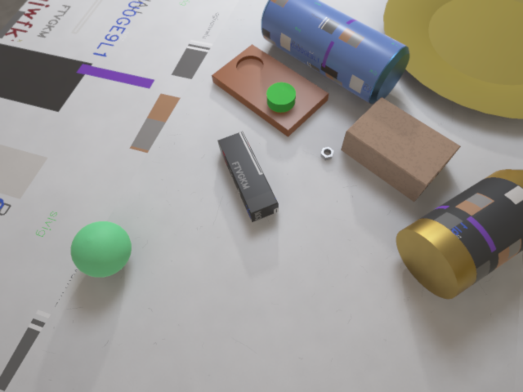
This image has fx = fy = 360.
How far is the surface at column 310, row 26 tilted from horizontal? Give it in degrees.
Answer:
about 37 degrees
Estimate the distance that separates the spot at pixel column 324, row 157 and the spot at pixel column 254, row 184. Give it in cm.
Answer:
about 7 centimeters
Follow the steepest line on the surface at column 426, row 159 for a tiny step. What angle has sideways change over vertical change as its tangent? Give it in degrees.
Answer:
about 90 degrees
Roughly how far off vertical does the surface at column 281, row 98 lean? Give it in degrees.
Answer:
about 90 degrees
